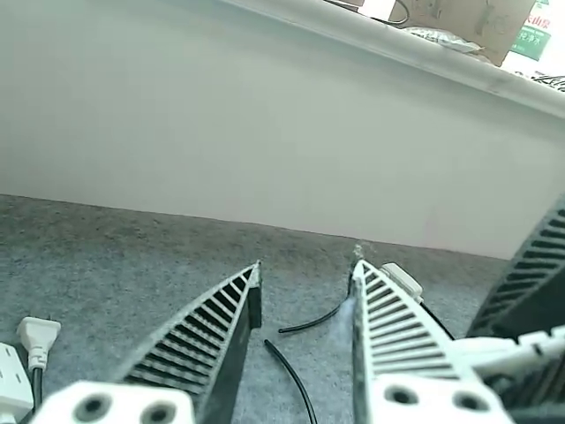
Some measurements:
Operator: what is distance of the spot at pixel 366,274 to the camera
[cm]
Robot: 11.9
Operator: Depth ordering question: the spot at pixel 412,112 in front of the spot at pixel 372,398 relative to the camera?
Robot: No
Operator: At what distance from the camera does the spot at pixel 58,311 appear in cm?
Robot: 39.7
Operator: closer to camera: the spot at pixel 70,184 or the spot at pixel 402,248?
Robot: spot at pixel 70,184
